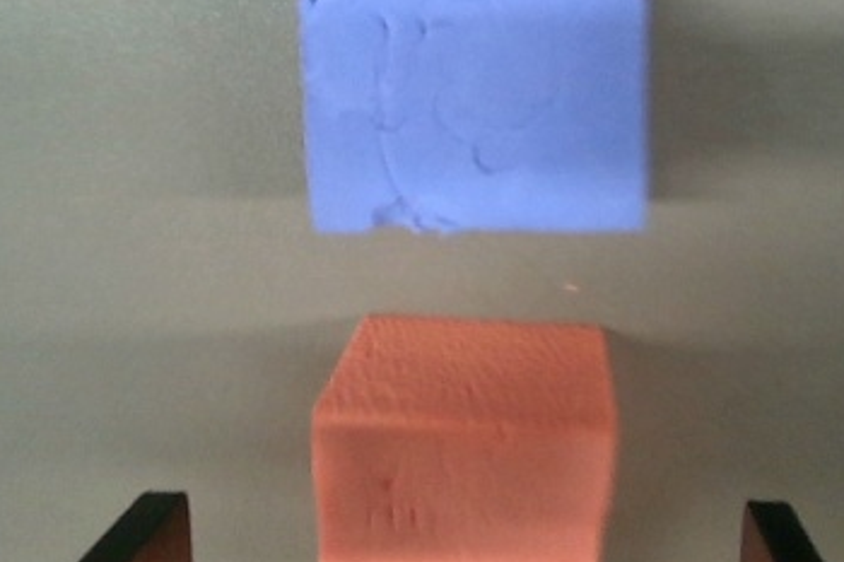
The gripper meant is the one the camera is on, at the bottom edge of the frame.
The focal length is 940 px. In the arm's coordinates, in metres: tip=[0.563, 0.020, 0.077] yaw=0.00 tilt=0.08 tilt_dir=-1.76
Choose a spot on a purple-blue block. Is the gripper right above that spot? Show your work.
Purple-blue block: pixel (473, 32)
Where the gripper would land: (473, 509)
Offset right in the picture: about 0.003 m
Offset up in the picture: about 0.090 m
Picture right, in the arm's axes = (cos(yaw), sin(yaw)) = (cos(0.00), sin(0.00)) = (1.000, 0.000)
Picture up, in the arm's axes = (-sin(yaw), cos(yaw)) = (0.000, 1.000)
Move = offset right * picture right + offset up * picture up = 0.003 * (1.000, 0.000) + 0.090 * (0.000, 1.000) = (0.003, 0.090) m
New position = tip + move = (0.563, 0.020) + (0.003, 0.090) = (0.566, 0.110) m
Length of the move = sqrt(0.003^2 + 0.090^2) = 0.090 m
Lined up (within 0.02 m)? 0.090 >= 0.02, so no
